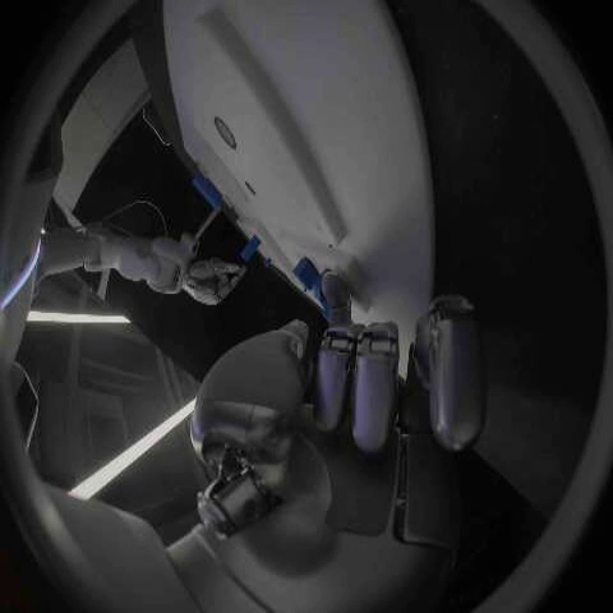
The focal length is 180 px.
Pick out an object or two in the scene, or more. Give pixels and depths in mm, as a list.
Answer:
- board [295,115]: 58 mm

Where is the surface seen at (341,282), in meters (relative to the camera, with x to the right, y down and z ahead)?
(0.024, -0.015, 0.132)

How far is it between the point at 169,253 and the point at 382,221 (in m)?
0.46

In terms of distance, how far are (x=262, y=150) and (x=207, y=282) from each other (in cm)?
40.9

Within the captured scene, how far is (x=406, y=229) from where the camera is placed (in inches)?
2.51

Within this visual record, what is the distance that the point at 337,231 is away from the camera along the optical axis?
0.10 m

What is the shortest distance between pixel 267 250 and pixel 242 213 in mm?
75

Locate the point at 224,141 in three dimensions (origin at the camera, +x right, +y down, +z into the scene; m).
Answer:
(-0.063, -0.099, 0.098)

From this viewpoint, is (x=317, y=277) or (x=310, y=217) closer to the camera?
(x=310, y=217)

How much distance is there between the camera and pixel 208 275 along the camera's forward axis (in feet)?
1.34

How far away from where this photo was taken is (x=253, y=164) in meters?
0.10

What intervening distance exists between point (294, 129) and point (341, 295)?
0.10 m

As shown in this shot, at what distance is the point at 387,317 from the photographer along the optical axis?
141 mm

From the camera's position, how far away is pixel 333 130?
0.175 ft

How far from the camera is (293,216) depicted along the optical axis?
117mm

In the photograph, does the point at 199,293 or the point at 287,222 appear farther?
the point at 199,293

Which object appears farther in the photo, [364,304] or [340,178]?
[364,304]

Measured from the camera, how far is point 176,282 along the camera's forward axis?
0.36m
